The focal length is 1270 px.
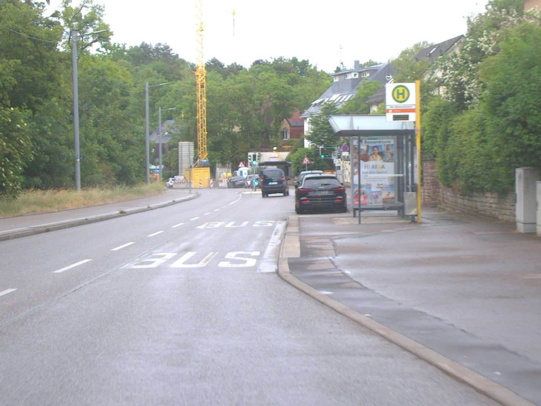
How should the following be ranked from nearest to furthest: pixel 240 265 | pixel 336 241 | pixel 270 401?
pixel 270 401 → pixel 240 265 → pixel 336 241

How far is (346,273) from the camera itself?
1763 cm

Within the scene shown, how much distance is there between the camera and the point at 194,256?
2234cm

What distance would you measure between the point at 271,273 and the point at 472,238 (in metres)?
5.62

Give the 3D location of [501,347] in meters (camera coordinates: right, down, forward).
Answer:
(1.91, 1.19, 10.49)

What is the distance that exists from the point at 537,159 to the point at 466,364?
17.4m

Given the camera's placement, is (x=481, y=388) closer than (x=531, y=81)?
Yes

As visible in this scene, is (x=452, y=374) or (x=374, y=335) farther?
(x=374, y=335)

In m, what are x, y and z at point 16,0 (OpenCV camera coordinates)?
(-13.96, -11.05, 69.07)

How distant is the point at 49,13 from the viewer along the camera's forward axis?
66.6 meters

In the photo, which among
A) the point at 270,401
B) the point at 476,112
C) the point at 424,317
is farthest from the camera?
the point at 476,112

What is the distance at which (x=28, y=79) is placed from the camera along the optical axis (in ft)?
212

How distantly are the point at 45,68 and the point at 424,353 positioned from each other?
56.4m

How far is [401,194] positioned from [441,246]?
15096 mm

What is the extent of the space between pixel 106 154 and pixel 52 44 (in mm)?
12757

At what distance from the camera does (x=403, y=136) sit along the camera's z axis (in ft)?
118

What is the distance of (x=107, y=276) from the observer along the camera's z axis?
18202 millimetres

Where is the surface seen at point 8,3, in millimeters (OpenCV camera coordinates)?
(-14493, -10947, 69727)

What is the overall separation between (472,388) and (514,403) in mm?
621

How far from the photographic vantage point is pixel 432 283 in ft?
52.3

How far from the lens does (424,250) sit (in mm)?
20571

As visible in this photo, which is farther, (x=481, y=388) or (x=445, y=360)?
(x=445, y=360)

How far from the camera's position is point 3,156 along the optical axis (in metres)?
50.2
